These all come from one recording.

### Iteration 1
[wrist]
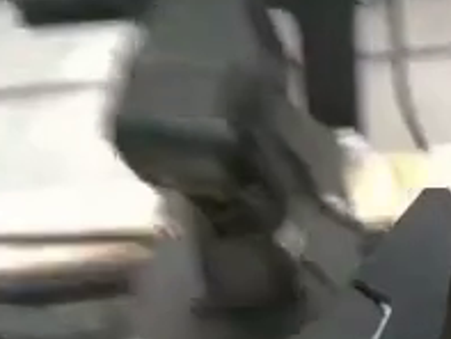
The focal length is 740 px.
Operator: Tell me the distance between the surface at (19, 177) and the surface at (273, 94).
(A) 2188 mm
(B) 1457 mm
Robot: (A)
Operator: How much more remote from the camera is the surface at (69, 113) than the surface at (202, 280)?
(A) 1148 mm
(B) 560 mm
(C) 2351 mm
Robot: (C)
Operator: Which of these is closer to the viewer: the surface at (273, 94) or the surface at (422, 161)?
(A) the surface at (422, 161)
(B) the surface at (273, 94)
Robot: (B)

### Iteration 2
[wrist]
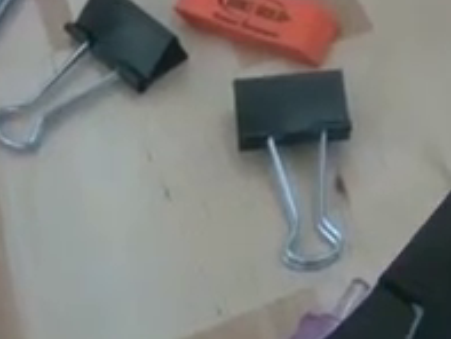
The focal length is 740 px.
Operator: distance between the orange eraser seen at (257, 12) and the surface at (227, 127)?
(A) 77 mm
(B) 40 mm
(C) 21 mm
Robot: (B)
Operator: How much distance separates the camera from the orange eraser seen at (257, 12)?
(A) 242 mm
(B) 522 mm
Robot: (A)

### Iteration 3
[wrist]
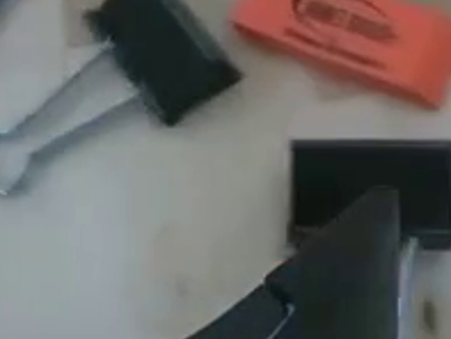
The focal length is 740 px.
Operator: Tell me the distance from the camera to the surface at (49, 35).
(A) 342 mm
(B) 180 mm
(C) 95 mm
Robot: (B)
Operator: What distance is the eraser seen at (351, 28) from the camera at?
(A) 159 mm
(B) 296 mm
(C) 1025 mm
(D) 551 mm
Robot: (A)
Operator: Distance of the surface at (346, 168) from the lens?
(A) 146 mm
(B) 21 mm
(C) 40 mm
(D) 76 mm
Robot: (A)

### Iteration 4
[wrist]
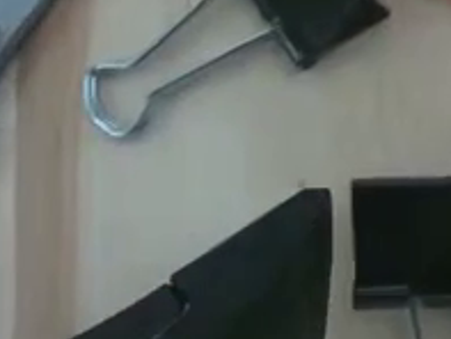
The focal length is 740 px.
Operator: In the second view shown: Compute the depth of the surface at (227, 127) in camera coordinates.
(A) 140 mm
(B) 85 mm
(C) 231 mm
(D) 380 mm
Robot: (C)
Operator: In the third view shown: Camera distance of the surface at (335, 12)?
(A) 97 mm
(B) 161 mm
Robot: (B)
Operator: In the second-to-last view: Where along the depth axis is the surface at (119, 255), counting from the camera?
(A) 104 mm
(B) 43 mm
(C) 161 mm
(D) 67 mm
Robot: (C)
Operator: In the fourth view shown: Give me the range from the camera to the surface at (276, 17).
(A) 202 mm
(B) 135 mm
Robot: (B)
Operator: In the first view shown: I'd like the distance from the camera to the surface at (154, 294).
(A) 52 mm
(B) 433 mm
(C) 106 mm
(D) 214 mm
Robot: (B)
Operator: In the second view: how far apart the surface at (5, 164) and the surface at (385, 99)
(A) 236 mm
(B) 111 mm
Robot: (B)
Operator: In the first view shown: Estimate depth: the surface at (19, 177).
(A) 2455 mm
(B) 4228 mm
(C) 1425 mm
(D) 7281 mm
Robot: (A)
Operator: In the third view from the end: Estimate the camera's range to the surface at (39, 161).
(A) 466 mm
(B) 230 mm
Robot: (B)
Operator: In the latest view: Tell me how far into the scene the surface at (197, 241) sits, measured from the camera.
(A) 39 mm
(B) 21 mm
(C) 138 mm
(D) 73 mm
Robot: (C)
